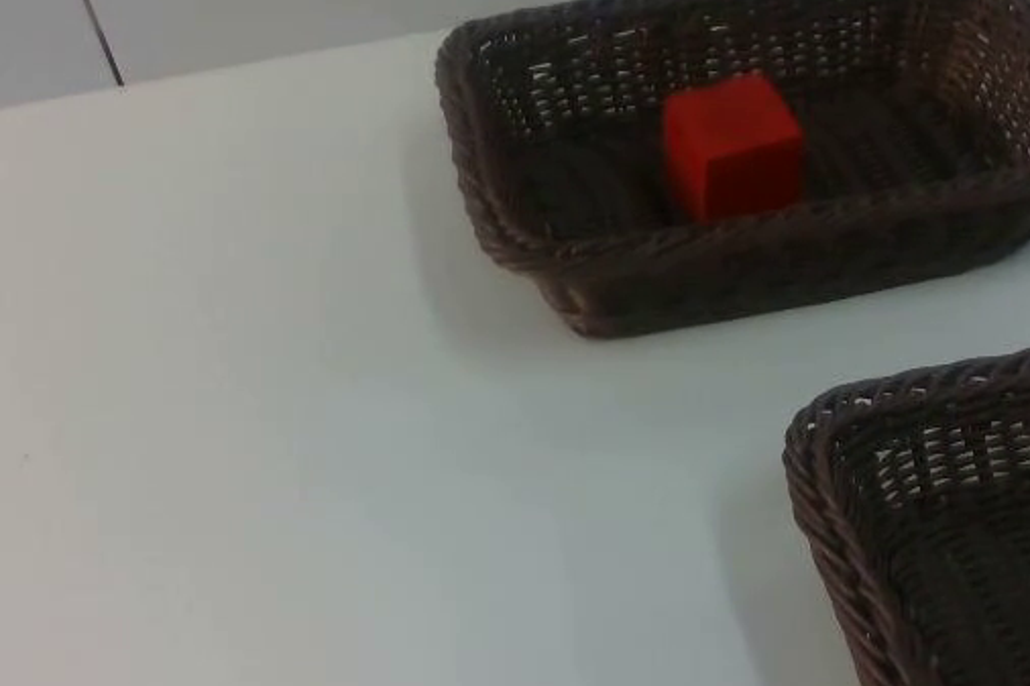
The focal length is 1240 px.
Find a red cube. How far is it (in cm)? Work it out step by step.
Pixel: (735, 147)
Edge pixels: (665, 157), (800, 137)
Span in the image = sqrt((800 - 665)^2 + (157 - 137)^2) = 136 px
True span ≈ 6.5 cm
Distance from the camera = focal length * true span / span in the image = 1240 * 6.5 / 136 = 59.3 cm
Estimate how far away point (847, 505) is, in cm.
44.3
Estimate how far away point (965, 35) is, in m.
0.64
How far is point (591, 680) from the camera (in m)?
0.45
